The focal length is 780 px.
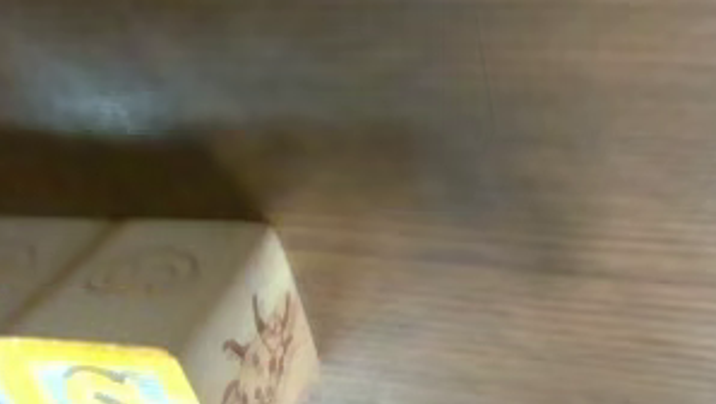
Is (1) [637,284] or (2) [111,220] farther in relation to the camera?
(2) [111,220]

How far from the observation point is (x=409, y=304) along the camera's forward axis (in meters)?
0.126

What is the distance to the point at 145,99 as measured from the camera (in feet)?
0.408

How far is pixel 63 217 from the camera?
0.145m

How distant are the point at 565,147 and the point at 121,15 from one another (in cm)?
6.5

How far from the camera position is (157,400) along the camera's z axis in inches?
4.40

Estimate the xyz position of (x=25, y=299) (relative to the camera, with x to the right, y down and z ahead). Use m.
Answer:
(-0.049, 0.015, 0.123)

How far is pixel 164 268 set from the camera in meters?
0.124

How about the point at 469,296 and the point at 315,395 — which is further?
the point at 315,395

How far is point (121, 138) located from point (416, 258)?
0.166ft

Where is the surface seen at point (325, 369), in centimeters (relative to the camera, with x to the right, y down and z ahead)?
(-0.5, 3.0, 14.2)

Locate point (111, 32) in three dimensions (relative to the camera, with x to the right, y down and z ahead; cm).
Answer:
(-3.5, -2.4, 12.0)

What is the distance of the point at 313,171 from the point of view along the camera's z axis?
0.119 meters

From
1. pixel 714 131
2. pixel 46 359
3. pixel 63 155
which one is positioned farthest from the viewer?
pixel 63 155

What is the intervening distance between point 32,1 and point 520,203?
0.077m

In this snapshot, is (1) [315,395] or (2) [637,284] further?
(1) [315,395]

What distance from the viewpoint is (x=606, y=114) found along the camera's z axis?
0.097 m

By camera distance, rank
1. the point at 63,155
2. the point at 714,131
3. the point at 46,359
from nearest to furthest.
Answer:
the point at 714,131, the point at 46,359, the point at 63,155

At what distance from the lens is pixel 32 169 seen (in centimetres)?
14.1

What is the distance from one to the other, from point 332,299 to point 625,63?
0.206ft

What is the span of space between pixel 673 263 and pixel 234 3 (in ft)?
0.229

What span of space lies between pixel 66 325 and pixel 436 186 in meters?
0.056

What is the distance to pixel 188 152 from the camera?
126 mm
